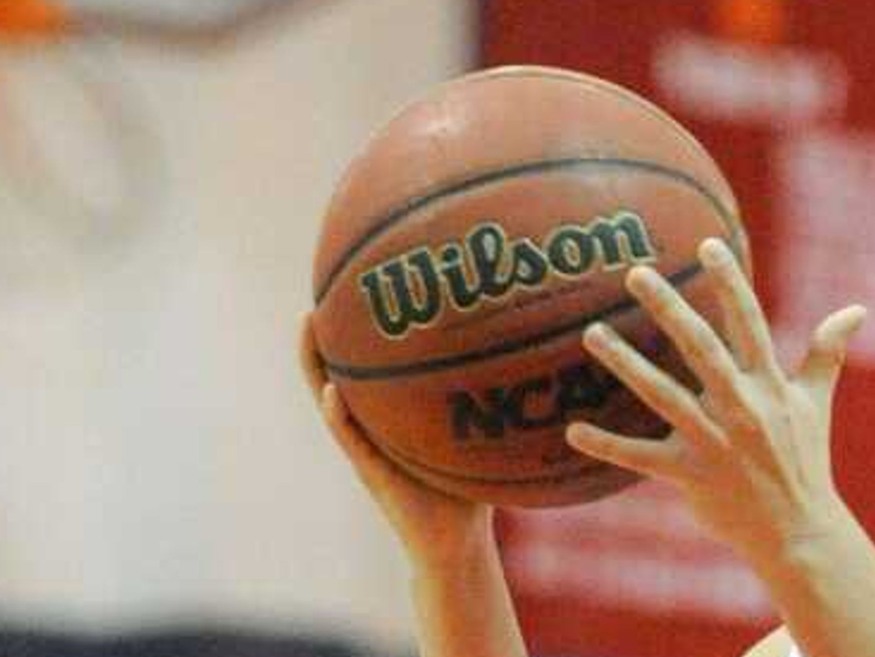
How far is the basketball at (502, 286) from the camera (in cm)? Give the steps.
Edges: (526, 66), (526, 507)
Physical span ≈ 30.6 cm
Span in the image = 507 − 66 = 441 px
Focal length ≈ 7520 px
Distance = focal length × physical span / span in the image = 7520 × 30.6 / 441 = 521.8 cm
